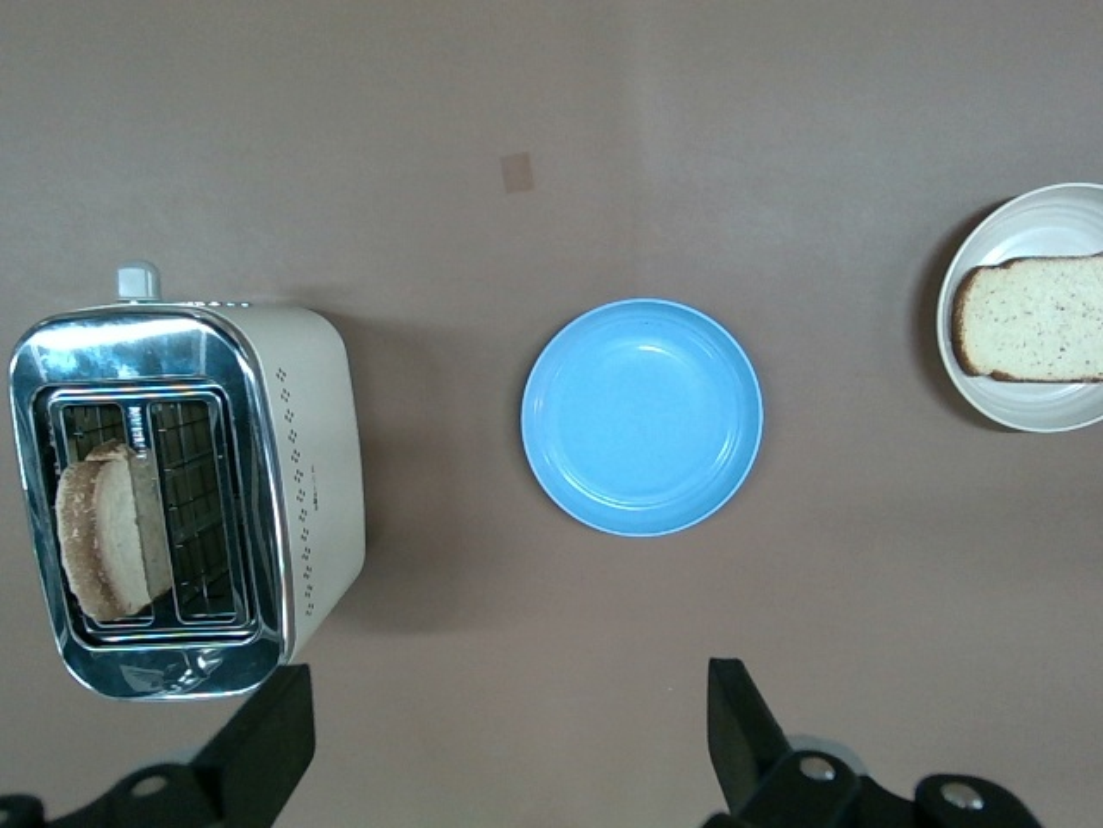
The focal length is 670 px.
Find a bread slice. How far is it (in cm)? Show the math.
Position in the image: (1028, 314)
Opposite edges: (1027, 259), (1027, 380)
Size in pixels = 380 - 259 = 121 px
Physical size ≈ 9.8 cm
Depth = focal length × physical size / size in pixels = 670 × 9.8 / 121 = 54.3 cm
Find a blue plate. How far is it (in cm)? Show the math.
Position in the image: (641, 409)
Opposite edges: (521, 417), (762, 417)
Size in pixels = 762 - 521 = 241 px
Physical size ≈ 20.1 cm
Depth = focal length × physical size / size in pixels = 670 × 20.1 / 241 = 55.9 cm
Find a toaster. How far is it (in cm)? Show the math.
Position in the image: (228, 395)
Opposite edges: (169, 302), (221, 693)
Size in pixels = √((221 - 169)² + (693 - 302)²) = 394 px
Physical size ≈ 25.0 cm
Depth = focal length × physical size / size in pixels = 670 × 25.0 / 394 = 42.5 cm
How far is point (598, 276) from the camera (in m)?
0.56
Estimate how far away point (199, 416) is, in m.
0.43
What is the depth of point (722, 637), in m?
0.61
